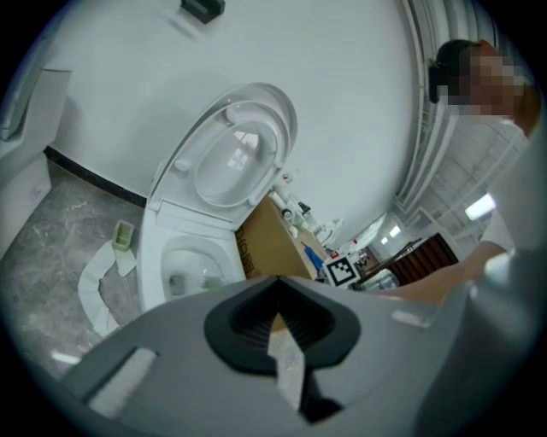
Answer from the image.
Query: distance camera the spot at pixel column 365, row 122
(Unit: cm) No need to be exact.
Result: 80
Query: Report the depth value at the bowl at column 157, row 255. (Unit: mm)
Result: 272
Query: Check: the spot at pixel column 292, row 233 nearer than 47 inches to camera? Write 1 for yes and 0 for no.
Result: 1
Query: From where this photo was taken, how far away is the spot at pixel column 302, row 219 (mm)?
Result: 727
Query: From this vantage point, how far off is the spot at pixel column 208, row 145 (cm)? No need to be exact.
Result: 31
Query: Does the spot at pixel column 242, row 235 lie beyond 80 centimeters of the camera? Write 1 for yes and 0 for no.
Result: 0
